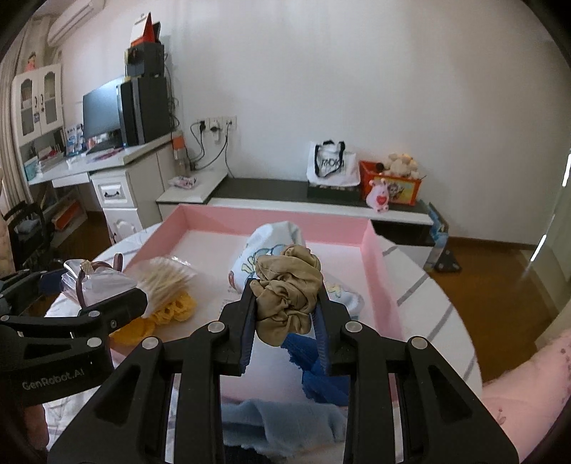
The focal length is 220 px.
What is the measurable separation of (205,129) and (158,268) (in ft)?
4.20

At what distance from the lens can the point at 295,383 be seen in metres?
0.15

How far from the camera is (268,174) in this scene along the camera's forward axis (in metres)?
1.40

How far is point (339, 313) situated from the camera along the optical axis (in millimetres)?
89

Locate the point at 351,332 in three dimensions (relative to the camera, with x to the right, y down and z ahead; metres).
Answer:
(0.026, 0.039, 0.073)

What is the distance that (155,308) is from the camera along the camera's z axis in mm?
165

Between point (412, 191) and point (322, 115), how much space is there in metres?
0.68

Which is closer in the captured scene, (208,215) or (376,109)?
(208,215)

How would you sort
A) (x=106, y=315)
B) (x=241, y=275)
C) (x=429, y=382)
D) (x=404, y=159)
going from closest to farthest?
(x=429, y=382) < (x=106, y=315) < (x=241, y=275) < (x=404, y=159)

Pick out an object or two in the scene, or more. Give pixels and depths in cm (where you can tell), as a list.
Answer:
- tan scrunchie [287, 292]: 10.1 cm
- box [274, 217]
- light blue cloth [285, 420]

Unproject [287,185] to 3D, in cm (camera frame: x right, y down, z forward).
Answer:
(2.2, -25.0, 125.4)

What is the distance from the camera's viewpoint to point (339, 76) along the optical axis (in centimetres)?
103.5

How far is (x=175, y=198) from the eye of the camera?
1.04m

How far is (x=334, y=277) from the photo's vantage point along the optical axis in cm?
25.3

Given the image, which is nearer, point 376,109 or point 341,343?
point 341,343

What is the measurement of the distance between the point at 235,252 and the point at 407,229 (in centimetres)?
101.5

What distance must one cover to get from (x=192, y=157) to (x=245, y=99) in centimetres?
52.6

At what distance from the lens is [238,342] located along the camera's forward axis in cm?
7.2
